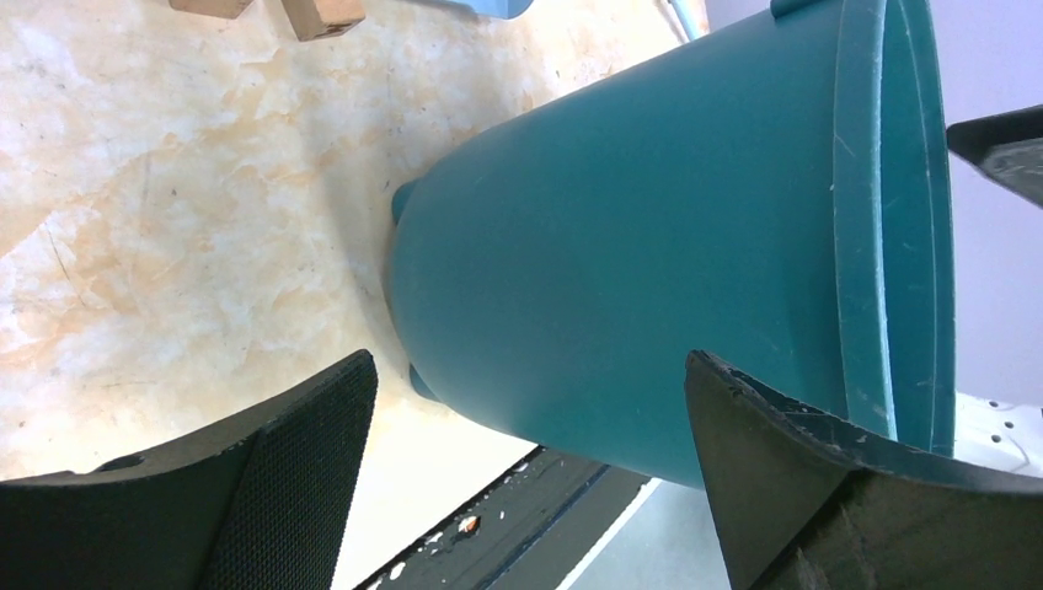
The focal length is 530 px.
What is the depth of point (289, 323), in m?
0.295
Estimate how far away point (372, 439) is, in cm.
33.1
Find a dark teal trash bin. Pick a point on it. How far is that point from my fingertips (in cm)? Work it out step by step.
Where the fingertips would meet: pixel (530, 364), depth ≈ 14.9 cm
Dark teal trash bin: pixel (704, 208), depth ≈ 16.9 cm
Ahead = object depth - fingertip depth = 16.9 - 14.9 = 2.0 cm
Right of the fingertips ≈ 5.6 cm
Down from the fingertips ≈ -4.7 cm
Total distance = √(ahead² + right² + down²) = √(2.0² + 5.6² + (-4.7)²) = 7.6 cm
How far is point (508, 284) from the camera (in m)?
0.233
